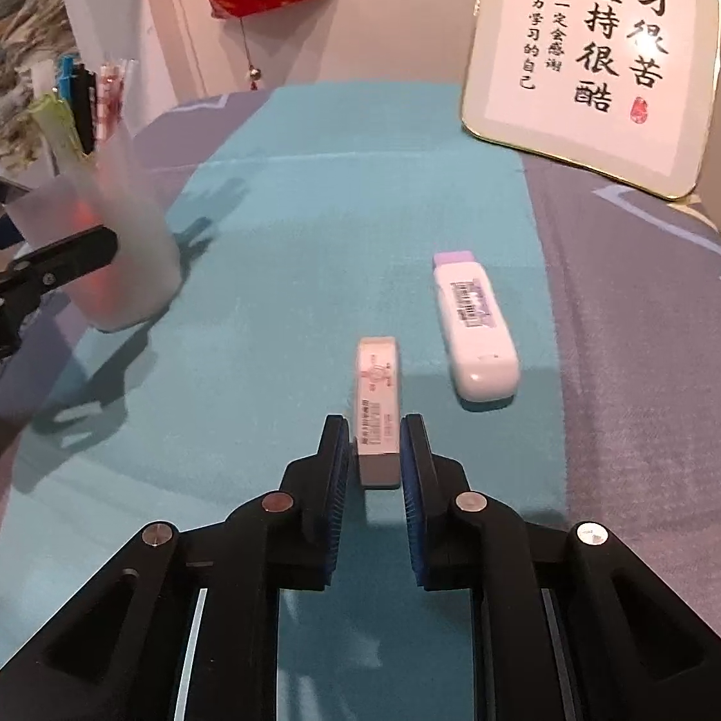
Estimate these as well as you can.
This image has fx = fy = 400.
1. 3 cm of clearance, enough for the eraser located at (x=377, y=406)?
Yes
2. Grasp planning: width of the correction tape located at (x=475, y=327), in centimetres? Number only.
2.5
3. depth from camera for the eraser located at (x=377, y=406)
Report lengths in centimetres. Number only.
13.6
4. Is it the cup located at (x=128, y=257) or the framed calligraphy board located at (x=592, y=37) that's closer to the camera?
cup
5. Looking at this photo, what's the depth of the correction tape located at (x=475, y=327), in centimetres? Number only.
15.1
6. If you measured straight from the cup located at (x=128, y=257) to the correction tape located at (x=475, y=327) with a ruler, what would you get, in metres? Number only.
0.166
